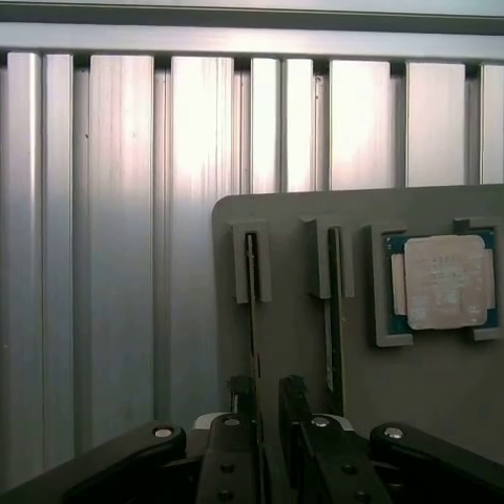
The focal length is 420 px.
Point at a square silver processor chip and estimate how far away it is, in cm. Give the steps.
Pixel: (447, 272)
Edges: (448, 235), (448, 328)
Size in pixels = 328 - 235 = 93 px
Actual size: about 4.3 cm
Distance = focal length * actual size / size in pixels = 420 * 4.3 / 93 = 19.4 cm
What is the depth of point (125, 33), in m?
0.205
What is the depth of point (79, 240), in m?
0.206
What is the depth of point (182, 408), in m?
0.205
